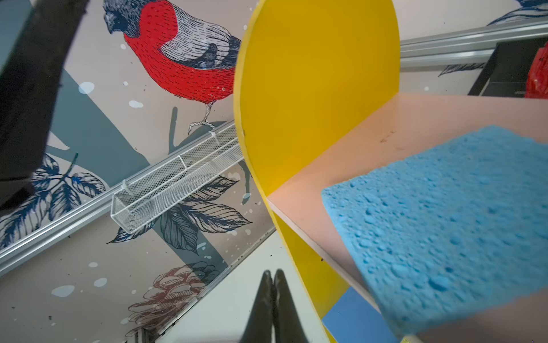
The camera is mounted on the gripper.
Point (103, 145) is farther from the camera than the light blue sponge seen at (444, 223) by 11.9 inches.
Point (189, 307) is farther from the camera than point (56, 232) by 7.9 inches.
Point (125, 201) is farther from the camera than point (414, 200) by 11.5 inches.
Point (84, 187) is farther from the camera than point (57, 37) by 13.0 inches.
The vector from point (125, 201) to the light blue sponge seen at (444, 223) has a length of 19.5 inches.
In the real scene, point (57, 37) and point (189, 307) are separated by 26.7 inches, point to point.
